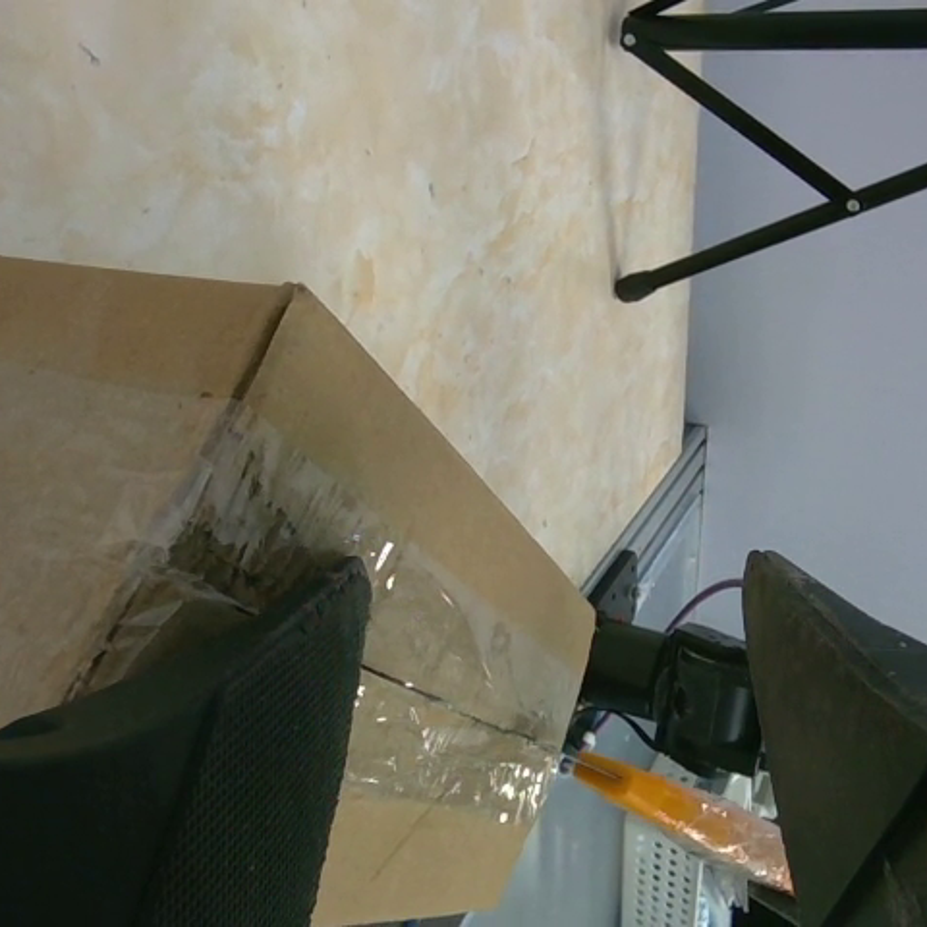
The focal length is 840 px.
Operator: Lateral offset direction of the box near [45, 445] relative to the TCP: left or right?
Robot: left
